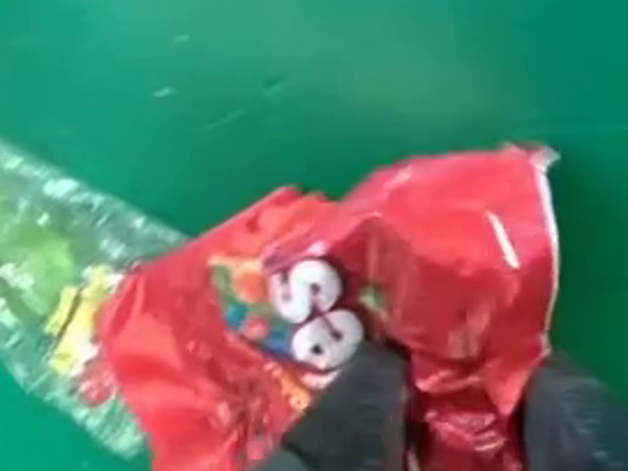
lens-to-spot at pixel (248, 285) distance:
103 mm
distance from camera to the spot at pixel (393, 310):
95 mm
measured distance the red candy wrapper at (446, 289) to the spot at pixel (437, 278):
2 mm
